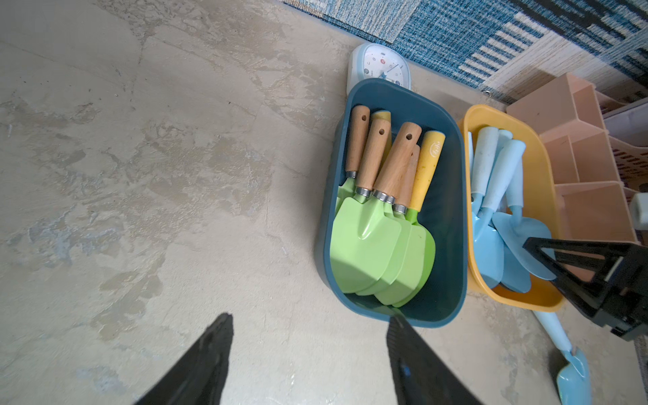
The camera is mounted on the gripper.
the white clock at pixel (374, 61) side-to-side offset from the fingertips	Right by 3.3 inches
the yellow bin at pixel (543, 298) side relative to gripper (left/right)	Right
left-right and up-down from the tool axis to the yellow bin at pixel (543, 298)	Right by 11.5 inches and down by 5.9 inches
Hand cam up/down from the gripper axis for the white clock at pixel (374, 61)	Up
